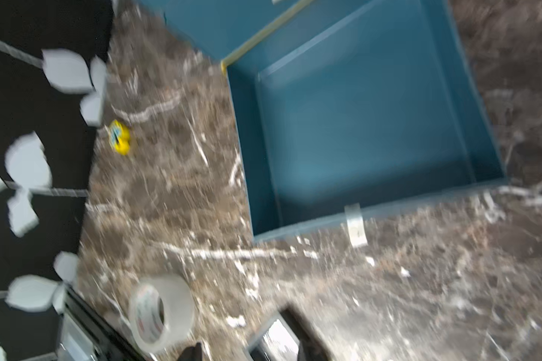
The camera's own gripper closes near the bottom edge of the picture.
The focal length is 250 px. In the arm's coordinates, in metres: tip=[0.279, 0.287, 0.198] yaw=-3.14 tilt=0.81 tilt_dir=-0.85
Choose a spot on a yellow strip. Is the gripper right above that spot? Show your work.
Yellow strip: at (273, 23)
Going straight down, the gripper lands at: (357, 287)
Error right in the image: about -0.050 m
Error up in the image: about 0.231 m
Image right, in the arm's axes = (cos(yaw), sin(yaw)) = (cos(-3.14), sin(-3.14)) = (-1.000, -0.002)
Image up, in the arm's axes = (-sin(yaw), cos(yaw)) = (0.002, -1.000)
Move = error right * image right + error up * image up = -0.050 * (-1.000, -0.002) + 0.231 * (0.002, -1.000) = (0.050, -0.231) m
New position = tip + move = (0.279, 0.287) + (0.050, -0.231) = (0.329, 0.056) m
Length of the move = sqrt(0.050^2 + (-0.231)^2) = 0.236 m
Lined up (within 0.02 m)? 0.236 >= 0.02, so no
